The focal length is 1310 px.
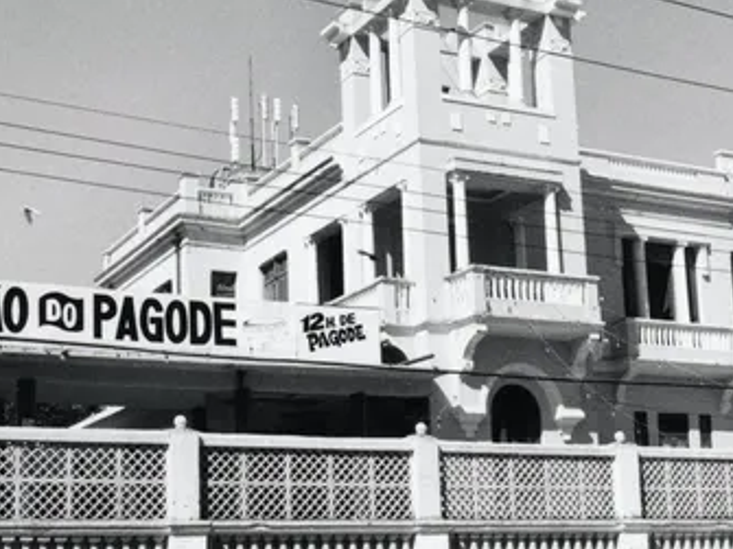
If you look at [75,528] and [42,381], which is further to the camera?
[42,381]

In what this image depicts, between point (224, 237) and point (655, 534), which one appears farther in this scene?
point (224, 237)

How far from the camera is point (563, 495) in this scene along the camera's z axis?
1712 cm

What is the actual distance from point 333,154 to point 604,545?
13774 millimetres

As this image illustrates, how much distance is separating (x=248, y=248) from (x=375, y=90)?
663cm

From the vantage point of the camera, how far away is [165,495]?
48.2 ft

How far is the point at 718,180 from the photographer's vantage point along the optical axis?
3130 cm

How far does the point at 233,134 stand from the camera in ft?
122

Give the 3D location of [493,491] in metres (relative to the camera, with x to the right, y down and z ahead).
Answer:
(1.63, 2.77, 16.62)

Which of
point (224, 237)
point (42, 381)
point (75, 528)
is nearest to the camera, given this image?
point (75, 528)

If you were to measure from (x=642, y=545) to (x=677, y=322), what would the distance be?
12.0 metres

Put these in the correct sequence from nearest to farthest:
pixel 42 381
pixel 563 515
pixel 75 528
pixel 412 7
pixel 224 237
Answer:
pixel 75 528 < pixel 563 515 < pixel 42 381 < pixel 412 7 < pixel 224 237

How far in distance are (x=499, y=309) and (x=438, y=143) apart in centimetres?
361

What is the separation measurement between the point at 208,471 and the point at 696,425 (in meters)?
16.8

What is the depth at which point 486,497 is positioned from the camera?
653 inches

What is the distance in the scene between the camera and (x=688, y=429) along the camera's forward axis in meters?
28.8

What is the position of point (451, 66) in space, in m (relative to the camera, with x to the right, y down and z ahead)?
(1.87, -4.53, 28.87)

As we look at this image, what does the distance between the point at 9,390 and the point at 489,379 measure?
9011 millimetres

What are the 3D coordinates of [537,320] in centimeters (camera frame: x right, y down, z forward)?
(336, 90, 2569)

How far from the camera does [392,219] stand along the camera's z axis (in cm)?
2811

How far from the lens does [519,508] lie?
55.1ft

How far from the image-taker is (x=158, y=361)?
22.2 metres

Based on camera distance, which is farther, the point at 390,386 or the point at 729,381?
the point at 729,381
